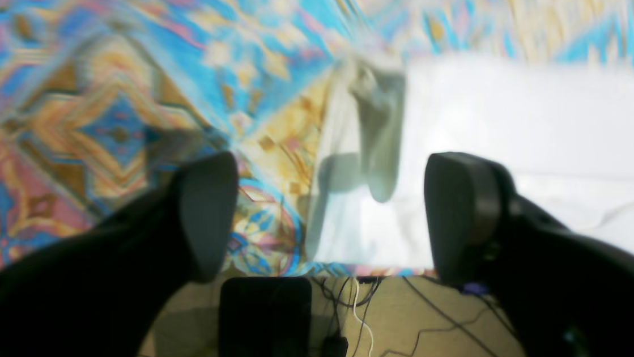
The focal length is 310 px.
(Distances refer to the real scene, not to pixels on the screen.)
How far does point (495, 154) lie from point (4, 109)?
28.8 cm

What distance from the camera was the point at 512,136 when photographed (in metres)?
0.21

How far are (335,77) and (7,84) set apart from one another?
16.7 centimetres

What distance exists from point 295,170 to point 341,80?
0.06 m

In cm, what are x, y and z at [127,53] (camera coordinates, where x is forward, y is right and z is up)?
(16.6, -9.6, 6.3)

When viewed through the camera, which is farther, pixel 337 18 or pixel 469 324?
pixel 469 324

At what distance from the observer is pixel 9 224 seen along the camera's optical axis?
18.3cm

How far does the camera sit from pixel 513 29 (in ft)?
0.62

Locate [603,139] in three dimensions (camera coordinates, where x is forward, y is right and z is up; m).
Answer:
(0.216, 0.217, 0.030)

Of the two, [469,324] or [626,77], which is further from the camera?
[469,324]

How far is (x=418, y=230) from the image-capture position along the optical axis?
0.21 m

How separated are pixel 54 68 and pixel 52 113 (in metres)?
0.02

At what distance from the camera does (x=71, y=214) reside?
0.18m

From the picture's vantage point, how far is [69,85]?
0.17 metres

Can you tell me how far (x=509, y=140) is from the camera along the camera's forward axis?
0.678ft

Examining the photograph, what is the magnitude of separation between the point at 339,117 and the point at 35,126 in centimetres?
16.1

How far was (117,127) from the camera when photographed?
17.4cm

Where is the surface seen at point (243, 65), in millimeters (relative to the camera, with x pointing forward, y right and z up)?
(173, -39, 61)

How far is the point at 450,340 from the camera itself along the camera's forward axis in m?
1.16

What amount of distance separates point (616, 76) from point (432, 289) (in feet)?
3.41

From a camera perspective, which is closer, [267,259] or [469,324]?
[267,259]
